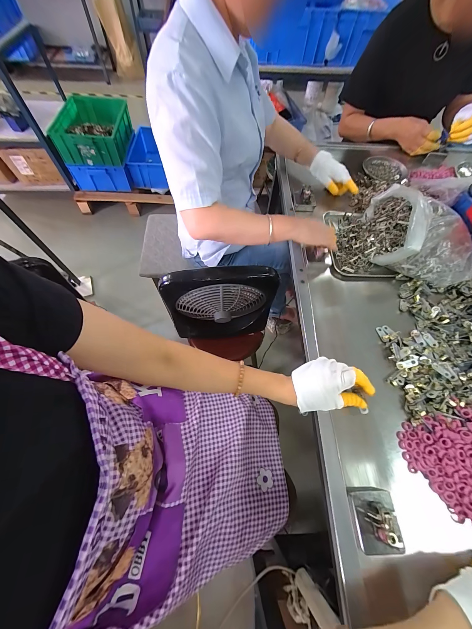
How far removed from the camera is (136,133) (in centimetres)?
169.1

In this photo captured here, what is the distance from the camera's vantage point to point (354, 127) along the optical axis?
2.993ft

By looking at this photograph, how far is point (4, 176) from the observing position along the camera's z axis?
1518 millimetres

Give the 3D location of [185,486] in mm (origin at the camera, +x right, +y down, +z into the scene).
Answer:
(-88, 302, 406)

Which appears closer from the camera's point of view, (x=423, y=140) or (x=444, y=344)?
(x=444, y=344)

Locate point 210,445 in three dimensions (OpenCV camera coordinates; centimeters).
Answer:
(-5.3, 27.1, 48.1)

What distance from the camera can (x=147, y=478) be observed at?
0.355 metres

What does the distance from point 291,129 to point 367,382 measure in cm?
69.5

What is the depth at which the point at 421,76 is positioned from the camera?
80.1 cm

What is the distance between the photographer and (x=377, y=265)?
1.768 ft

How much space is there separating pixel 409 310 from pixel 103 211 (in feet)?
6.231

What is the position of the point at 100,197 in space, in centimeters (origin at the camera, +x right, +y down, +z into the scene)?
(-94.3, -81.2, 161.3)

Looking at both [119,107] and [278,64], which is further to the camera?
[119,107]

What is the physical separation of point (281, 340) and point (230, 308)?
70.0 centimetres

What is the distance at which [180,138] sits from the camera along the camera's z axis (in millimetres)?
392

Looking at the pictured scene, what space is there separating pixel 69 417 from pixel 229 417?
36.1cm

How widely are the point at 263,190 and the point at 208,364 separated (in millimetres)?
1596

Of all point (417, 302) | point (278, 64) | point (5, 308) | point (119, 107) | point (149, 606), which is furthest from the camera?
point (119, 107)

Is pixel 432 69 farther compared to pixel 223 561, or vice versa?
pixel 432 69

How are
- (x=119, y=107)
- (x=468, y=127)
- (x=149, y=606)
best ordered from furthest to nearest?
(x=119, y=107) → (x=468, y=127) → (x=149, y=606)

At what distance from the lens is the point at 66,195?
5.203 feet

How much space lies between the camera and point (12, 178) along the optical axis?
154.9cm

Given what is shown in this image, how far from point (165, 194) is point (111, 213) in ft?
1.347
